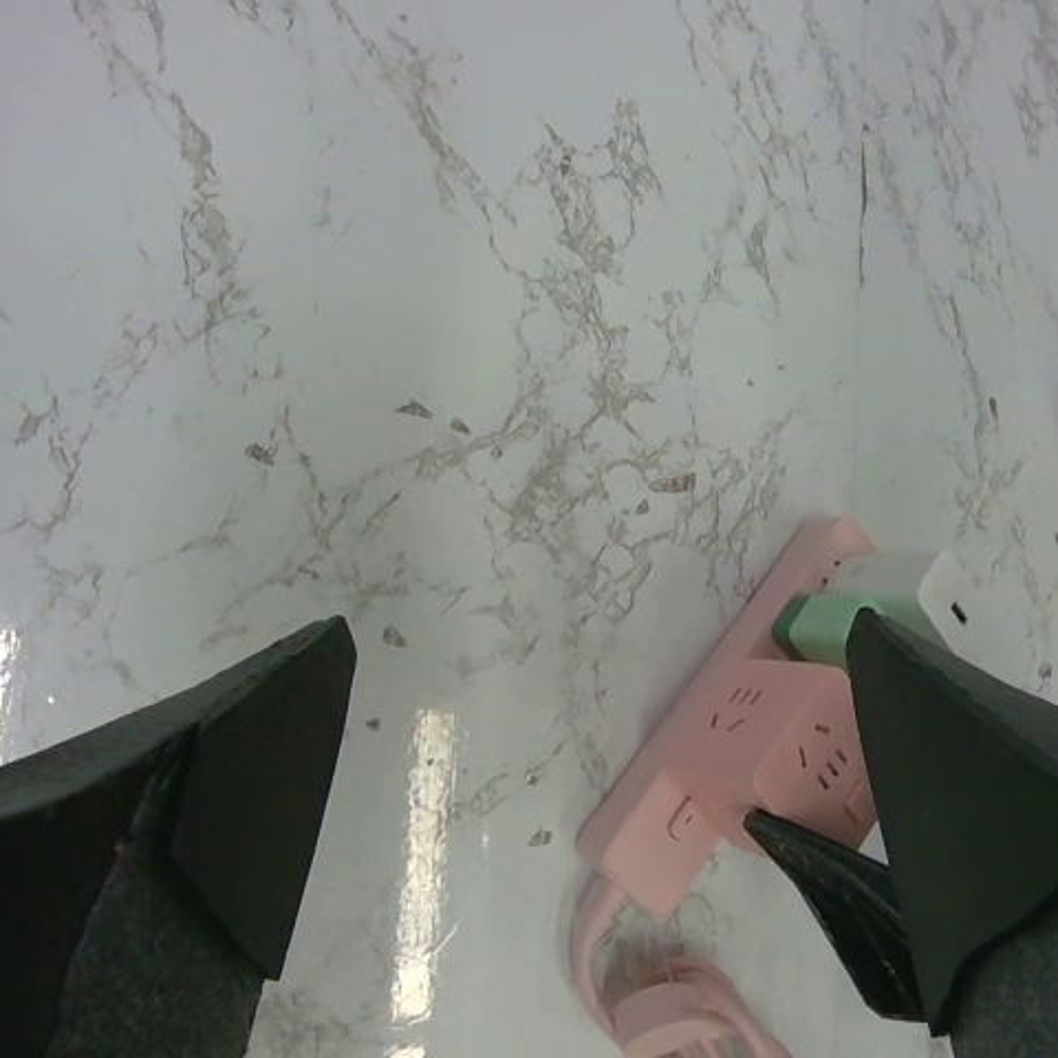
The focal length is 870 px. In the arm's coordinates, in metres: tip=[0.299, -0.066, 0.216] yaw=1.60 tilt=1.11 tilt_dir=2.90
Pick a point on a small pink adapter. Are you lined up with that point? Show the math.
Small pink adapter: pixel (759, 732)
Spot straight below the gripper: (352, 661)
Gap right in the picture ≈ 0.138 m
Gap up in the picture ≈ -0.027 m
Picture right, in the arm's axes = (cos(yaw), sin(yaw)) = (cos(1.60), sin(1.60)) = (-0.029, 1.000)
Picture up, in the arm's axes = (-sin(yaw), cos(yaw)) = (-1.000, -0.029)
Move = gap right * picture right + gap up * picture up = 0.138 * (-0.029, 1.000) + (-0.027) * (-1.000, -0.029) = (0.023, 0.139) m
New position = tip + move = (0.299, -0.066) + (0.023, 0.139) = (0.322, 0.073) m
Distance to move = sqrt(0.023^2 + 0.139^2) = 0.141 m
Lined up (within 0.02 m)? 0.141 >= 0.02, so no
